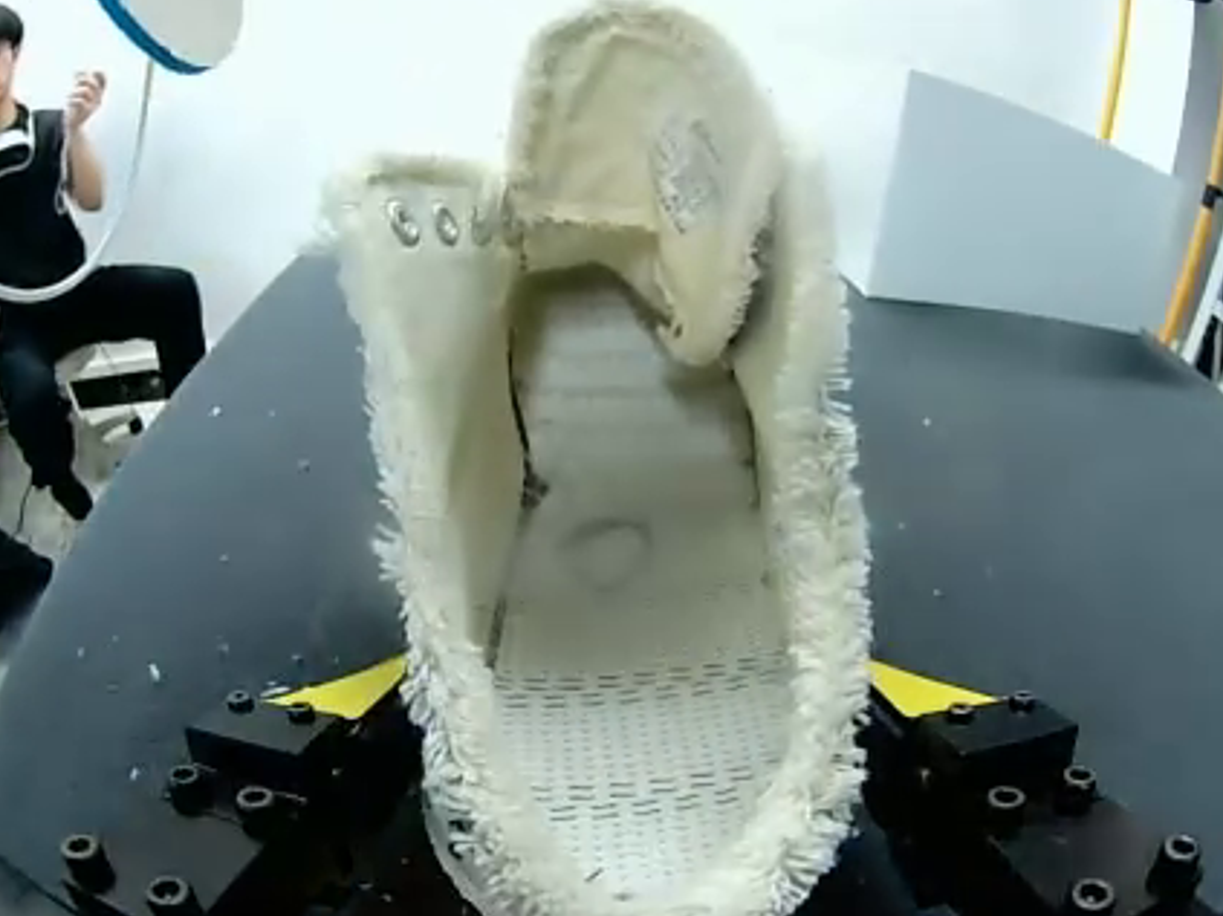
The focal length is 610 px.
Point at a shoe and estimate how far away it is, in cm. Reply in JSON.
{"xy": [637, 611], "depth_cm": 12.1}
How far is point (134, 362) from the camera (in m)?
1.375
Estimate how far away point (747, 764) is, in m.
0.091
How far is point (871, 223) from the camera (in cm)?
32.3
